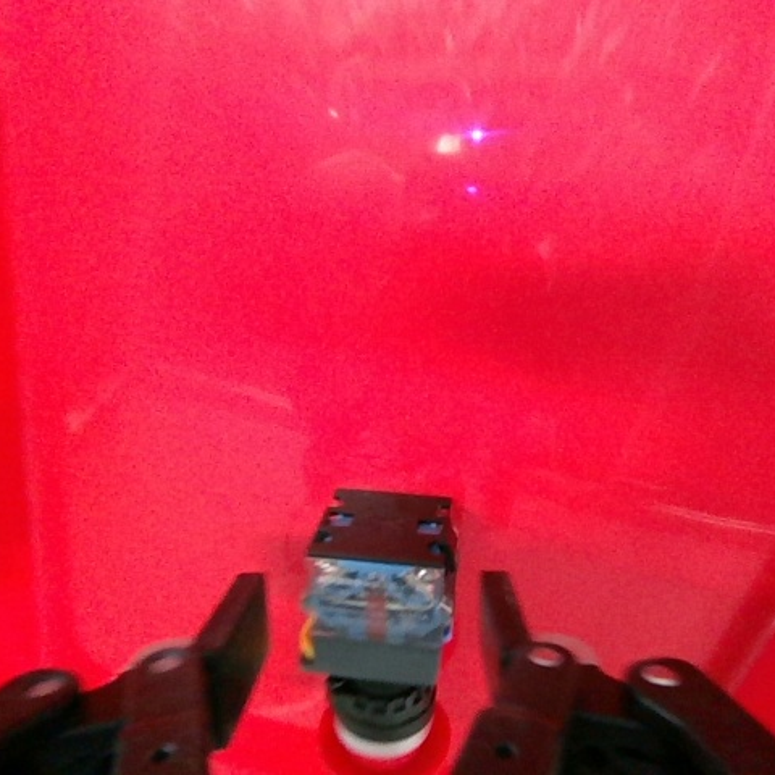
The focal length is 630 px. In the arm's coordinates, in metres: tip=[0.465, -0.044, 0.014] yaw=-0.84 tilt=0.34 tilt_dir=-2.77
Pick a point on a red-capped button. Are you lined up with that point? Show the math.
Red-capped button: at (380, 598)
Going straight down, the gripper lands at: (374, 631)
Error right in the image: about 0.006 m
Error up in the image: about 0.027 m
Image right, in the arm's axes = (cos(yaw), sin(yaw)) = (cos(-0.84), sin(-0.84)) = (0.667, -0.745)
Image up, in the arm's axes = (-sin(yaw), cos(yaw)) = (0.745, 0.667)
Move = error right * image right + error up * image up = 0.006 * (0.667, -0.745) + 0.027 * (0.745, 0.667) = (0.024, 0.014) m
Target = tip + move = (0.465, -0.044) + (0.024, 0.014) = (0.489, -0.030) m
Distance to move = sqrt(0.024^2 + 0.014^2) = 0.028 m
Lined up (within 0.02 m)? 0.028 >= 0.02, so no
